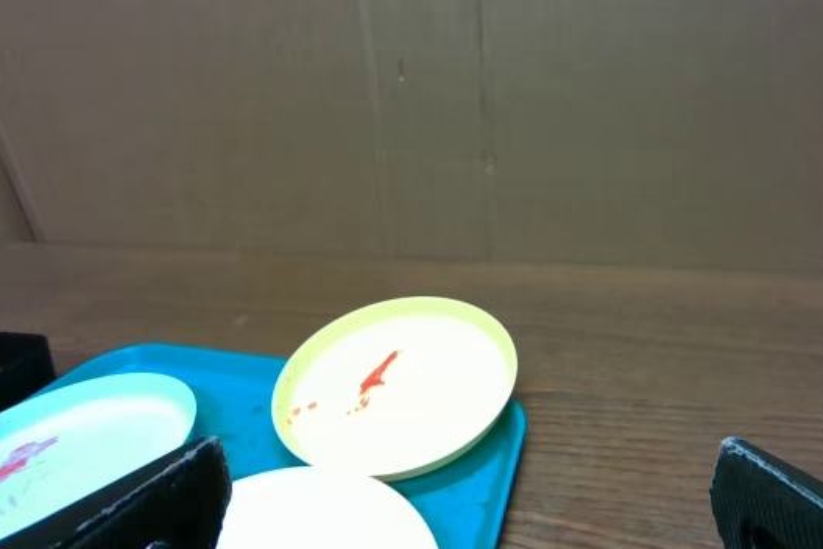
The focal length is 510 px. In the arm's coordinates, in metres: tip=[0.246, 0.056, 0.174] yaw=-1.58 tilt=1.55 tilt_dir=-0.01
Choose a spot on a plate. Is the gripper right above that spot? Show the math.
Plate: at (395, 387)
Where the gripper would land: below the image
Gap right in the image ≈ -0.071 m
Gap up in the image ≈ 0.253 m
Image right, in the arm's axes = (cos(yaw), sin(yaw)) = (cos(-1.58), sin(-1.58)) = (-0.009, -1.000)
Image up, in the arm's axes = (-sin(yaw), cos(yaw)) = (1.000, -0.009)
Move = gap right × image right + gap up × image up = -0.071 × (-0.009, -1.000) + 0.253 × (1.000, -0.009) = (0.254, 0.069) m
New position = tip + move = (0.246, 0.056) + (0.254, 0.069) = (0.500, 0.125) m
Distance to move = √(0.254² + 0.069²) = 0.263 m
Lined up (within 0.02 m)? 0.263 ≥ 0.02, so no
